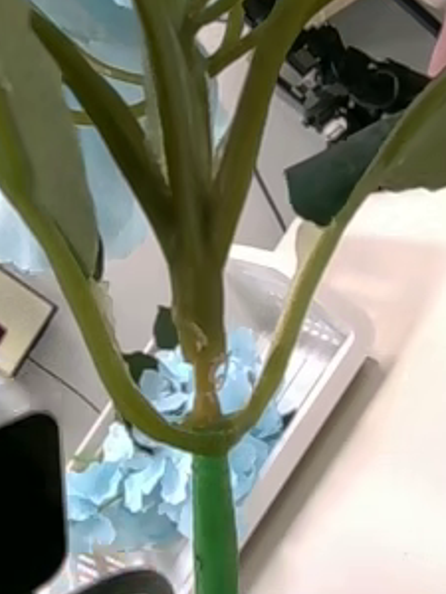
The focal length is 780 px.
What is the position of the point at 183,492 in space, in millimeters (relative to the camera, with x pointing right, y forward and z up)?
(-32, 633, -154)

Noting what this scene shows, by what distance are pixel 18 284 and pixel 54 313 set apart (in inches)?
5.31

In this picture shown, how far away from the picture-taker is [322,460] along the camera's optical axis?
0.687 metres

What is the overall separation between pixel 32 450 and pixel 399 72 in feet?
3.061

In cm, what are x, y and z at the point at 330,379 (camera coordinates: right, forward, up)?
(9.2, 67.8, -6.9)

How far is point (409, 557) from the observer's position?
528 mm

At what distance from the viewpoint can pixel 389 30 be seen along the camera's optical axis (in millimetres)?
1885

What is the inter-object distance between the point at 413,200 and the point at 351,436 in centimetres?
28.6

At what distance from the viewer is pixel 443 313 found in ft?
2.162

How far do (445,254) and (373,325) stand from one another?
0.095m

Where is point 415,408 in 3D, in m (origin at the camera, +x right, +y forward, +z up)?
(0.149, 0.615, -0.086)

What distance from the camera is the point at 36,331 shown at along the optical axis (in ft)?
7.380

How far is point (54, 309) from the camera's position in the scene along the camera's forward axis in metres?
2.283

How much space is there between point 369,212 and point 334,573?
0.448 meters

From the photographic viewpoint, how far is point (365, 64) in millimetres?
959

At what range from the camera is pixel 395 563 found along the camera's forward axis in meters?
0.537

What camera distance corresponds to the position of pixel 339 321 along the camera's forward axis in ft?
2.233
